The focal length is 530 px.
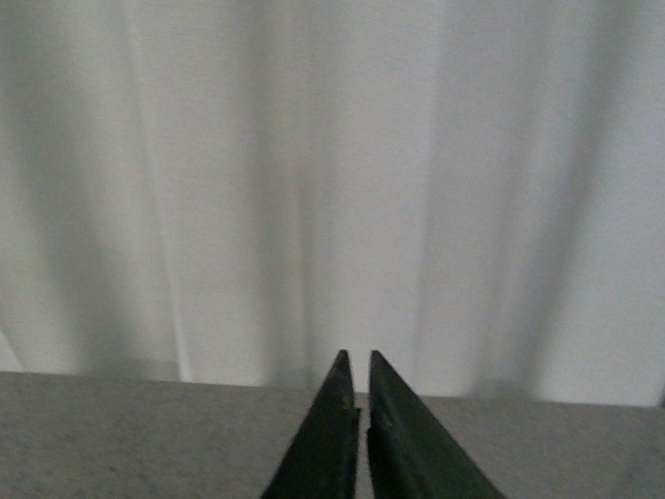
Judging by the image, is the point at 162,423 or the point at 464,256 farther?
the point at 162,423

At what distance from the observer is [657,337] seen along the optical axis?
17.84 inches

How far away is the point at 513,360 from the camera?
499 millimetres

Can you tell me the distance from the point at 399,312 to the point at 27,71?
1.129 feet

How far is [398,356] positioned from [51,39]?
37.5 cm

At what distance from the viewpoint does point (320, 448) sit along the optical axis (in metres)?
0.072

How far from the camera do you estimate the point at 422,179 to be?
0.376 m

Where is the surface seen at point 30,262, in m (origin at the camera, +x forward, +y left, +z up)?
(0.455, 0.268, -0.012)

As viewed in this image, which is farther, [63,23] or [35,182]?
[35,182]

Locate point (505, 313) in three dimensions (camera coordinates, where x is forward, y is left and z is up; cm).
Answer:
(46.7, -14.8, -5.5)

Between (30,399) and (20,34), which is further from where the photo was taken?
(30,399)

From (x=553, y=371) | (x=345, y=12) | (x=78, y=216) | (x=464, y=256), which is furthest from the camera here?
(x=553, y=371)

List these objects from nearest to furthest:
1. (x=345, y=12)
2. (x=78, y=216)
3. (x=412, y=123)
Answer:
1. (x=345, y=12)
2. (x=412, y=123)
3. (x=78, y=216)

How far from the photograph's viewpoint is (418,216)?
39.3 cm

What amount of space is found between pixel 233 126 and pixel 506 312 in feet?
0.908

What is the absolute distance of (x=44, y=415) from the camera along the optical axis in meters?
0.477

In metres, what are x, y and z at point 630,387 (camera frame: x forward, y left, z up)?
(0.484, -0.263, -0.122)

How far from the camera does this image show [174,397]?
0.498 m

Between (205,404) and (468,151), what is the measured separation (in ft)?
1.060

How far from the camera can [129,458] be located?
0.440 meters

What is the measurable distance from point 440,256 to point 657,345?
0.206 metres

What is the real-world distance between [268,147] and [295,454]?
34.2 centimetres

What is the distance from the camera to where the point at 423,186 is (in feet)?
1.244
